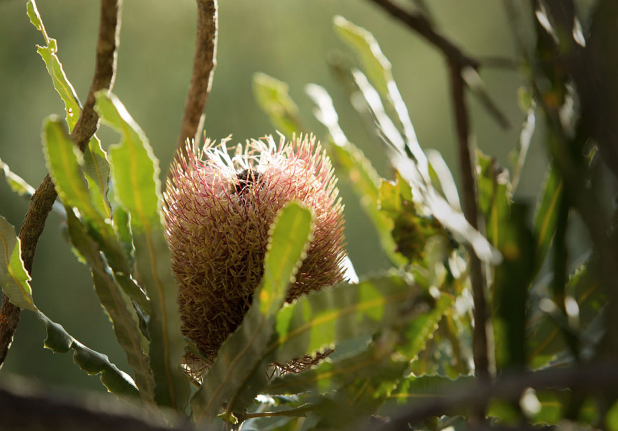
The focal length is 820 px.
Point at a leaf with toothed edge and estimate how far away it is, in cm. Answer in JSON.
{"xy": [149, 246], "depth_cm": 29.6}
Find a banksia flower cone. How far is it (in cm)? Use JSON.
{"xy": [242, 225], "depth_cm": 38.4}
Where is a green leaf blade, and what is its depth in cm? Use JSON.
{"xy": [259, 320], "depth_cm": 29.7}
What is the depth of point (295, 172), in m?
0.395
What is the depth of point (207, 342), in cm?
38.3
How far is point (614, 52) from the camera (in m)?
0.242
